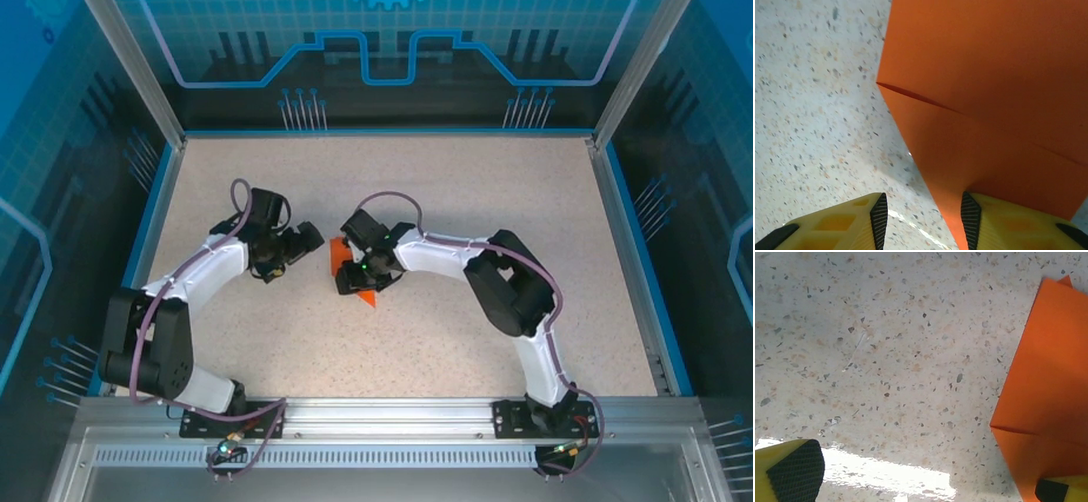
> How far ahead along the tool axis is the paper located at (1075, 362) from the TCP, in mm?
About 107 millimeters.
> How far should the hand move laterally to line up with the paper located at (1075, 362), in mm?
Right 74 millimeters.
